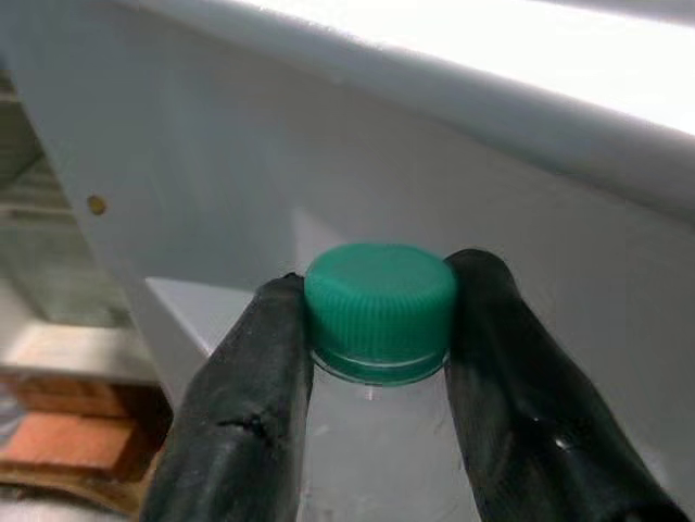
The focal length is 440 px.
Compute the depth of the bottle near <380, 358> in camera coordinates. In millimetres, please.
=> I'd say 78 millimetres.
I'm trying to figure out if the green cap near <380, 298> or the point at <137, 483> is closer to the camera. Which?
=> Should be the green cap near <380, 298>.
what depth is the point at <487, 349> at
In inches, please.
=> Close to 3 inches.
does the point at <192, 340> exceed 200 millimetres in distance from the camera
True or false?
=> True
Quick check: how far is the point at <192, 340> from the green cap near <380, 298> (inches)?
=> Roughly 9 inches in a straight line.
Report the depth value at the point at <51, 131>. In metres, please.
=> Depth: 0.25 metres.
